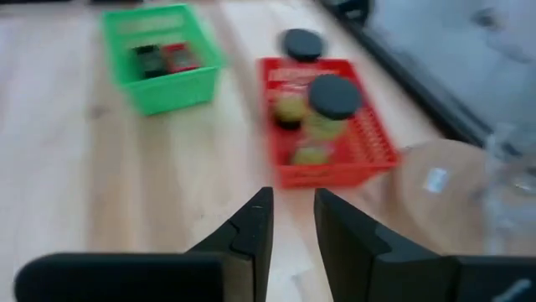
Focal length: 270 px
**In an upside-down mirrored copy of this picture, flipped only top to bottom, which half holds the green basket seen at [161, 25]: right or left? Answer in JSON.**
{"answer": "left"}

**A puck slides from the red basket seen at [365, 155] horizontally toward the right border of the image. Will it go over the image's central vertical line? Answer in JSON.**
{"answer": "no"}

